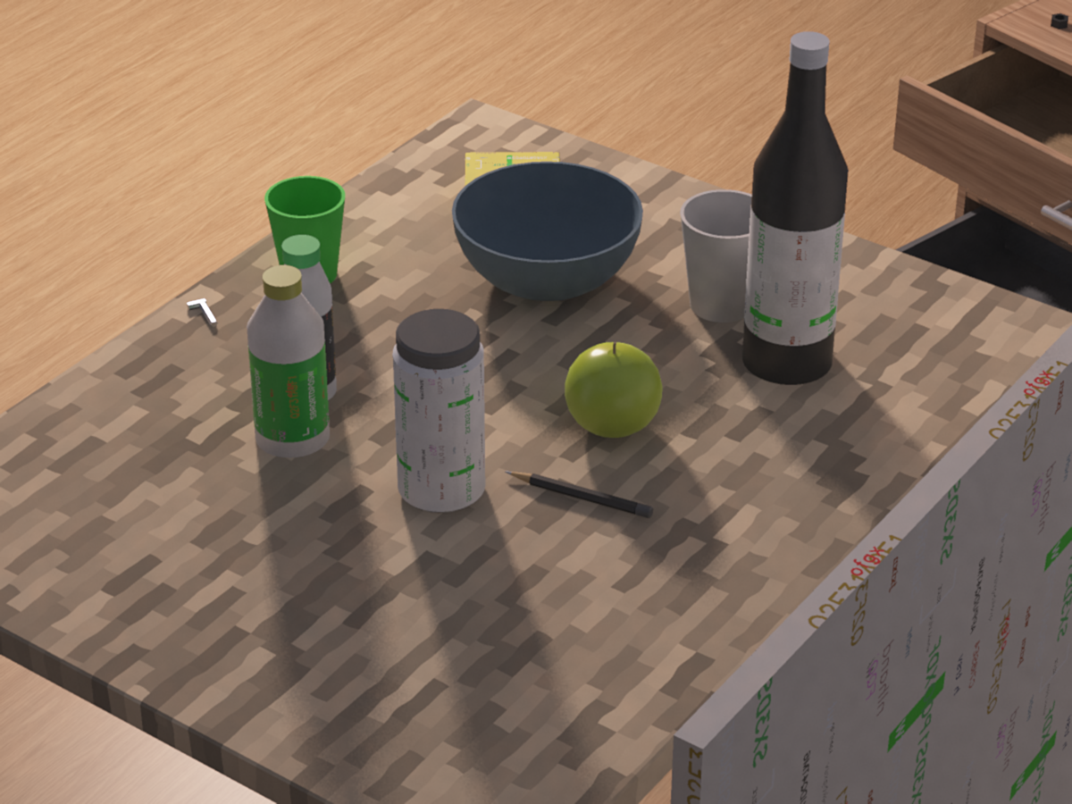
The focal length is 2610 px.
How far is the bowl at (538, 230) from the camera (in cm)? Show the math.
True size ≈ 15.8 cm
Endpoints: (455, 230), (640, 230)
Size in the image = 640 - 455 = 185 px
Distance from the camera = focal length × true size / size in the image = 2610 × 15.8 / 185 = 222.9 cm
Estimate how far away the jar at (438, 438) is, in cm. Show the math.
True size ≈ 16.0 cm
Endpoints: (437, 309), (440, 512)
Size in the image = √((440 - 437)² + (512 - 309)²) = 203 px
Distance from the camera = focal length × true size / size in the image = 2610 × 16.0 / 203 = 205.7 cm
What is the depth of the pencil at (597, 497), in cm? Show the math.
True size ≈ 12.6 cm
Endpoints: (504, 471), (652, 513)
Size in the image = √((652 - 504)² + (513 - 471)²) = 154 px
Distance from the camera = focal length × true size / size in the image = 2610 × 12.6 / 154 = 213.5 cm
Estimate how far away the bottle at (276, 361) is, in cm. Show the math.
True size ≈ 5.9 cm
Endpoints: (249, 363), (325, 359)
Size in the image = √((325 - 249)² + (363 - 359)²) = 76 px
Distance from the camera = focal length × true size / size in the image = 2610 × 5.9 / 76 = 202.6 cm
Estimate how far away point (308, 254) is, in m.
2.07
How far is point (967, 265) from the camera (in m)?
3.21
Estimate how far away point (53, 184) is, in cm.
381.5
